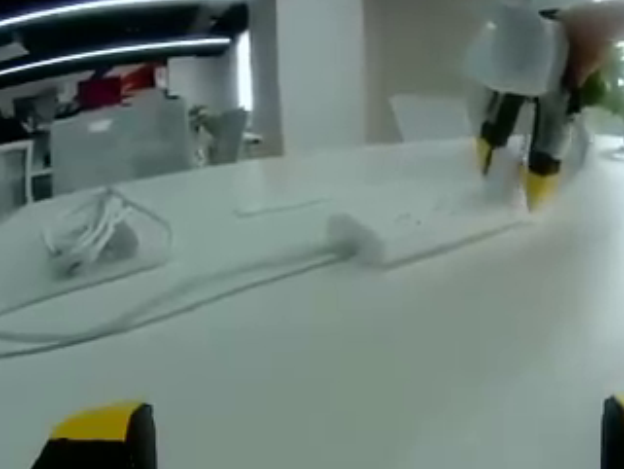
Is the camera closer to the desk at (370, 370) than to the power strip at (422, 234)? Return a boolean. true
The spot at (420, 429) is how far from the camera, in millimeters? 143 mm
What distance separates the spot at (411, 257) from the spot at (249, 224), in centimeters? 16.3 cm
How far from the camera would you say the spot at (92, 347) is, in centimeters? 20.3 cm
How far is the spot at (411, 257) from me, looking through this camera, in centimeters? 29.7 cm
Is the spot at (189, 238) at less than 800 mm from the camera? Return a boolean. true
